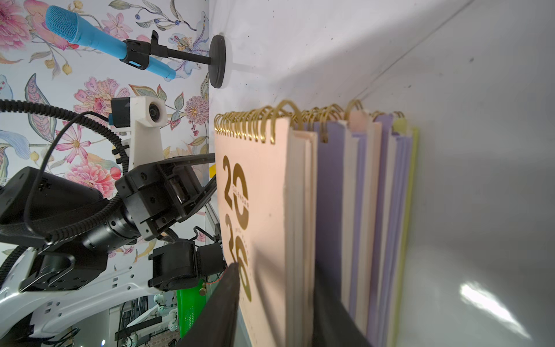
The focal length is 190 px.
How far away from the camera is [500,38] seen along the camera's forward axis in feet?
0.265

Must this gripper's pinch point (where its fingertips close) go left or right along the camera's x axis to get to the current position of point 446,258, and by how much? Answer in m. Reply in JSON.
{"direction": "right", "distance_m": 0.089}

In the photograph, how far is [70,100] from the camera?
1.728ft

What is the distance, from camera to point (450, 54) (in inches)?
3.74

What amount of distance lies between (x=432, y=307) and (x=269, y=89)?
24.3cm

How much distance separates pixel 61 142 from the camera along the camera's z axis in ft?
1.745

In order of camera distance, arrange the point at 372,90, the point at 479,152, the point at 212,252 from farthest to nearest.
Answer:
the point at 212,252, the point at 372,90, the point at 479,152

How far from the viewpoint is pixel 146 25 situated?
22.30 inches

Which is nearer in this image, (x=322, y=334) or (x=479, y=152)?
(x=322, y=334)

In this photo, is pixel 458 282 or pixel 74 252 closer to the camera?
pixel 458 282

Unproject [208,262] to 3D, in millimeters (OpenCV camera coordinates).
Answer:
(-137, 194, 425)

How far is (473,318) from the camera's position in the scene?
9.1cm

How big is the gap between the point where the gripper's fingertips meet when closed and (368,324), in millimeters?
54

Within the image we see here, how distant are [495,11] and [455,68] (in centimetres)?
2.1

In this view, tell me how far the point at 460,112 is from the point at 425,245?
6.7 centimetres

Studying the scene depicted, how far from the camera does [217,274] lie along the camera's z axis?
17.56 inches

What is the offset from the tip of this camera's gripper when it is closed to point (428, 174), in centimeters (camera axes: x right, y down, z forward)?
(8.4, -4.7, 1.0)

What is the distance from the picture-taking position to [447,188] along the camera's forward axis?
98 millimetres

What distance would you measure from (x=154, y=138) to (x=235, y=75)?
214 mm

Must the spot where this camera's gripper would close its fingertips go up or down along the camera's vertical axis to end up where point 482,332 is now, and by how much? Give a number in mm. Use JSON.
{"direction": "down", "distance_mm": 20}

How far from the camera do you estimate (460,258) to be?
3.72 inches

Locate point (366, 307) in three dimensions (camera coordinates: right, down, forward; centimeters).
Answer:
(4.7, 6.4, 9.5)

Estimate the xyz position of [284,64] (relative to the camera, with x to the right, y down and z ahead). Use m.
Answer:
(0.015, -0.111, 0.225)

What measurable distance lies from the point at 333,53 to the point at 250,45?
0.194 metres

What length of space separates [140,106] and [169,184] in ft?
0.267

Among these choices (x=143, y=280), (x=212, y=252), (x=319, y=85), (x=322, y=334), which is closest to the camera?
(x=322, y=334)

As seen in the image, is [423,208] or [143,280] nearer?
[423,208]
